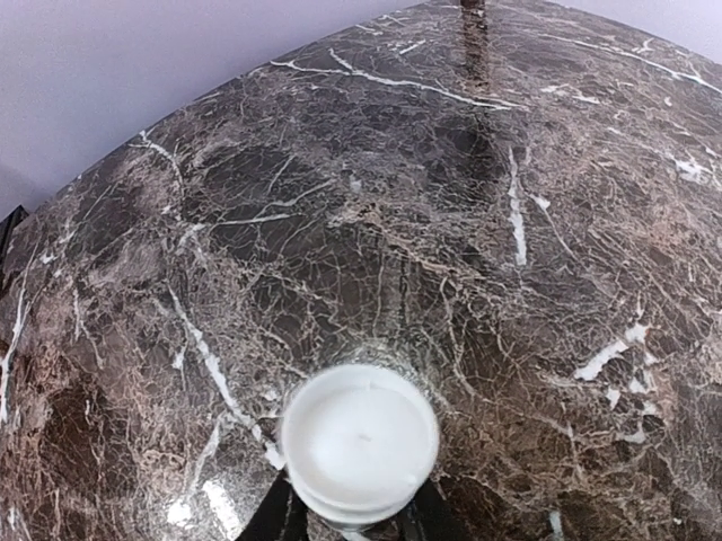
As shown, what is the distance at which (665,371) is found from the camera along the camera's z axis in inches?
4.27

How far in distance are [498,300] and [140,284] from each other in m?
0.188

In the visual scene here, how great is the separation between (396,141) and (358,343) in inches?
5.31

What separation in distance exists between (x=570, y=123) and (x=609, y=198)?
0.237ft

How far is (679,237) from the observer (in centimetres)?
13.9

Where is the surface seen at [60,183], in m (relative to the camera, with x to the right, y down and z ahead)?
(-0.351, -0.107, 0.369)

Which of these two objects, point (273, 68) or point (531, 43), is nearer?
point (531, 43)

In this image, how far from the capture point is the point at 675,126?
0.608ft

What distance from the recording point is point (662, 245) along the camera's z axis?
0.139 m

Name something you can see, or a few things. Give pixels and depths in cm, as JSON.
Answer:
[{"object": "white-capped teal tube", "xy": [359, 436], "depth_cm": 5.7}]

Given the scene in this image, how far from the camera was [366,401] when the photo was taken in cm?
6.1

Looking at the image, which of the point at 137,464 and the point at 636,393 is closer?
the point at 636,393

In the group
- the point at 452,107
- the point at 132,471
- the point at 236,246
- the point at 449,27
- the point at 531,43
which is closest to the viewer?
the point at 132,471

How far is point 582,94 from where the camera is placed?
0.224m

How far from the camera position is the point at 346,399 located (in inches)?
2.42

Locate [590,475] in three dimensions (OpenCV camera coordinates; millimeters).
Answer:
(78, 66, 97)

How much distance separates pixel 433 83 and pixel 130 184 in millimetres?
258

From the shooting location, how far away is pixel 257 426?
0.136 meters
